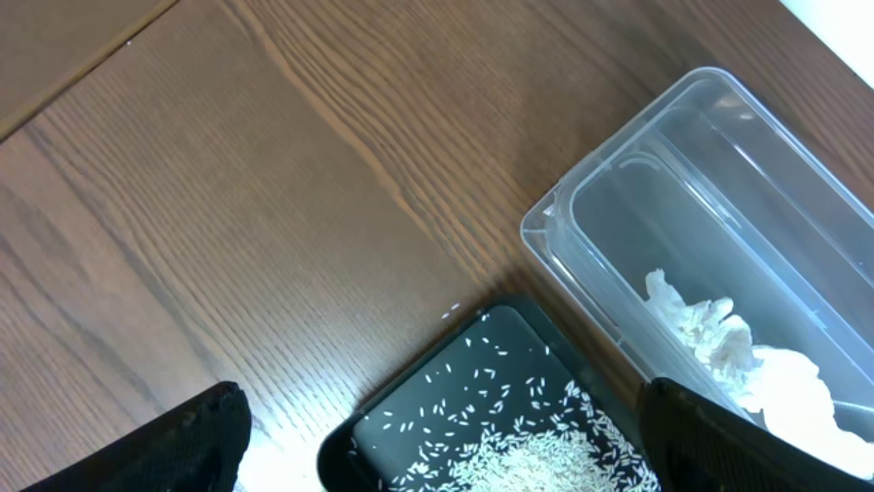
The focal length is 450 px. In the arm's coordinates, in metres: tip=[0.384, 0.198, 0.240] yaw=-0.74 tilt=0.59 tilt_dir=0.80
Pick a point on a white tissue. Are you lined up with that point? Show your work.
White tissue: pixel (769, 380)
Spot straight below the gripper: (431, 332)
Gap right in the picture: about 0.229 m
Gap up in the picture: about -0.029 m
Picture right, in the arm's axes = (cos(yaw), sin(yaw)) = (cos(-0.74), sin(-0.74)) = (0.738, -0.674)
Picture up, in the arm's axes = (-sin(yaw), cos(yaw)) = (0.674, 0.738)
Move = gap right * picture right + gap up * picture up = 0.229 * (0.738, -0.674) + (-0.029) * (0.674, 0.738) = (0.149, -0.176) m
Goal = tip + move = (0.384, 0.198) + (0.149, -0.176) = (0.533, 0.022) m
Length of the move = sqrt(0.149^2 + (-0.176)^2) = 0.231 m
Lined up (within 0.02 m)? 0.231 >= 0.02, so no
